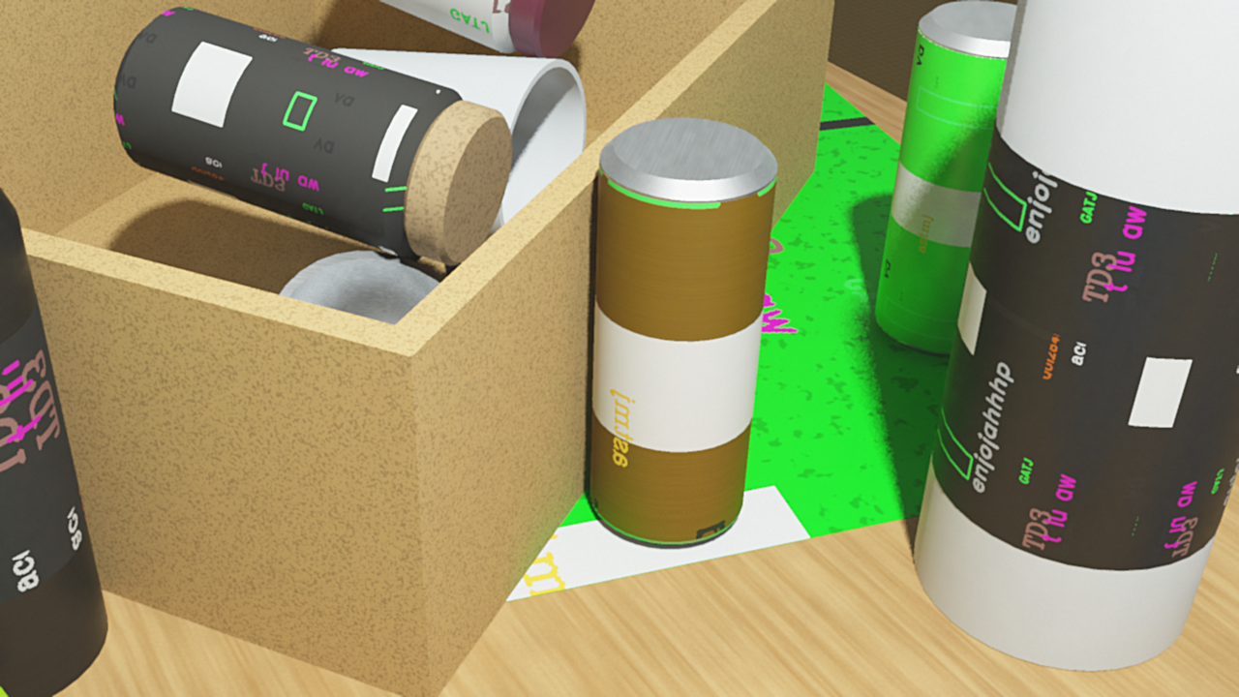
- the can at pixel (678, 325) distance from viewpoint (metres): 0.415
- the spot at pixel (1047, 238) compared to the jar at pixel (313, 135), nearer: spot at pixel (1047, 238)
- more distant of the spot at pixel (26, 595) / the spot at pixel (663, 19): spot at pixel (663, 19)
